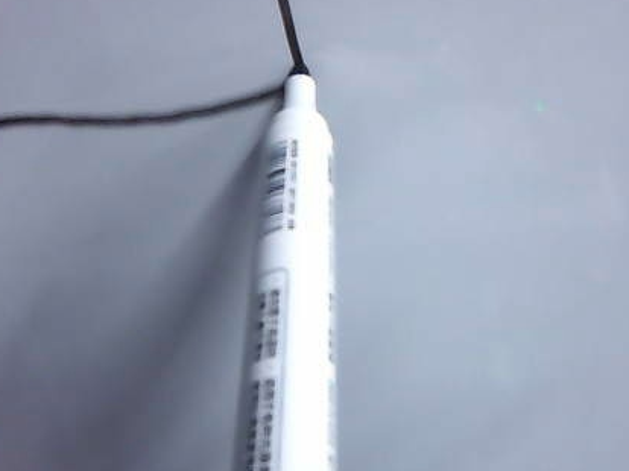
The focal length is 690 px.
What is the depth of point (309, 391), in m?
0.102
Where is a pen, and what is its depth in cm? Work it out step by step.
Position in the image: (289, 331)
Endpoints: (247, 351), (334, 361)
Size in the image = √((334 − 247)² + (361 − 351)²) = 88 px
Physical size ≈ 1.4 cm
Depth = focal length × physical size / size in the image = 690 × 1.4 / 88 = 11.0 cm
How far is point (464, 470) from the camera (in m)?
0.222
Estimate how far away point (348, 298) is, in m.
0.188
